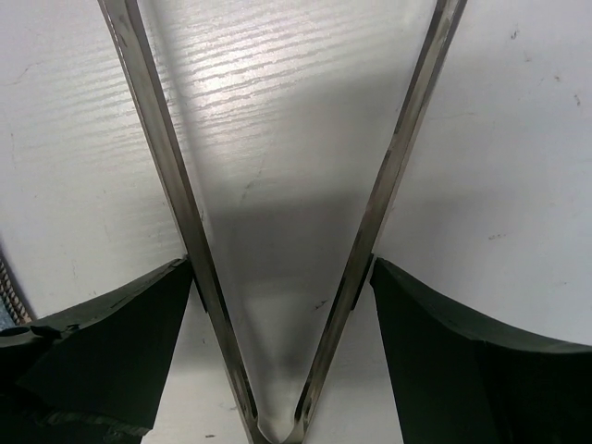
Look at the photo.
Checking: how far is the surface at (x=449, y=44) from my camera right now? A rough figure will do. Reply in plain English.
Around 12 centimetres.
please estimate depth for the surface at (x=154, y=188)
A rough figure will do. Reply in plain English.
Close to 14 centimetres.
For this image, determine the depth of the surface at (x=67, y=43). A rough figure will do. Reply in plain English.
I'd estimate 12 centimetres.
